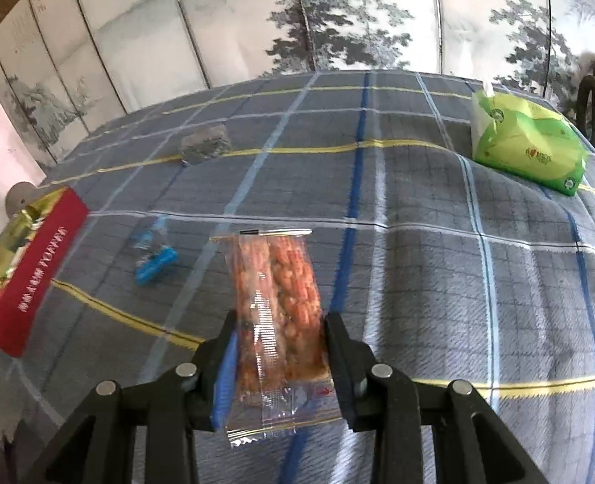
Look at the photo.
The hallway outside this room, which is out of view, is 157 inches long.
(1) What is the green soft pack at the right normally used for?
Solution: It normally holds tissues for wiping hands, faces or surfaces.
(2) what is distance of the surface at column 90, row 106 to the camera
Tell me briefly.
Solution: It's about 110.9 centimetres away.
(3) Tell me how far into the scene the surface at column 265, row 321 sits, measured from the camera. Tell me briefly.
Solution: The surface at column 265, row 321 sits about 11.2 centimetres away.
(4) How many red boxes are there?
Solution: There is one red box.
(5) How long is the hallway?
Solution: The hallway is 157 inches long.
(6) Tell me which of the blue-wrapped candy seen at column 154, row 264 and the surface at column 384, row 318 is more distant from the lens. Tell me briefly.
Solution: The blue-wrapped candy seen at column 154, row 264 is farther.
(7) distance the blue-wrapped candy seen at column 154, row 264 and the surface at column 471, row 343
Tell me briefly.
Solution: Best guess: 22.9 centimetres.
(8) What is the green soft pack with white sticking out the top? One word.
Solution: Tissues
